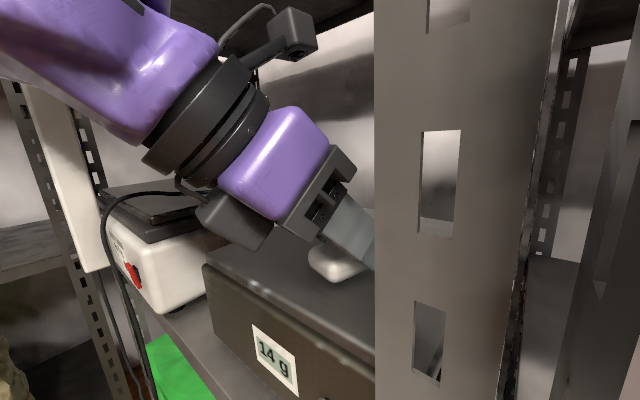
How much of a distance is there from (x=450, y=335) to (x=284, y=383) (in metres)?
0.187

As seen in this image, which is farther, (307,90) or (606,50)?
(307,90)

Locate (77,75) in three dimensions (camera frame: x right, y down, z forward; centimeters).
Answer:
(-8.2, -4.2, 8.2)

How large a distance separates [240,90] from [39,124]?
1.599ft

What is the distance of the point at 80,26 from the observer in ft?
0.241

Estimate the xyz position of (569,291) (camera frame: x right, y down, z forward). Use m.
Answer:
(0.387, 0.142, 0.380)

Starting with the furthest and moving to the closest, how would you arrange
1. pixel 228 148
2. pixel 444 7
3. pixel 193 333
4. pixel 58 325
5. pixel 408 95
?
pixel 58 325, pixel 444 7, pixel 193 333, pixel 228 148, pixel 408 95

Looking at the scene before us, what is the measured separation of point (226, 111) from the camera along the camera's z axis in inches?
4.05

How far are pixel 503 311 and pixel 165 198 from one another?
46.7 centimetres

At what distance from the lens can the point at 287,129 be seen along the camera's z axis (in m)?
0.106

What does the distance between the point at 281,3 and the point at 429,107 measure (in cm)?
63.7

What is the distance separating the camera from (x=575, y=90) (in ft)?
1.351

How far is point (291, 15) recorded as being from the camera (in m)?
0.148

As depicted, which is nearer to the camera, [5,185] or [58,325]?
[5,185]

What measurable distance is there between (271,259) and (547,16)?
0.242 m

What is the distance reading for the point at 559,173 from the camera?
0.447 m

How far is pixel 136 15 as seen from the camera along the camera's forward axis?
3.44 inches

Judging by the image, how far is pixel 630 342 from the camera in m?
0.028

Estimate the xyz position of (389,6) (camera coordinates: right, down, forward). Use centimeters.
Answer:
(1.7, -4.8, 6.1)

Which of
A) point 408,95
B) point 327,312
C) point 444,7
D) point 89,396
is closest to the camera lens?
point 408,95

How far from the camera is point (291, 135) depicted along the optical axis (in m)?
0.107

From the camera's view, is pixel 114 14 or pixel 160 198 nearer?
pixel 114 14

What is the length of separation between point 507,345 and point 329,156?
0.807 m
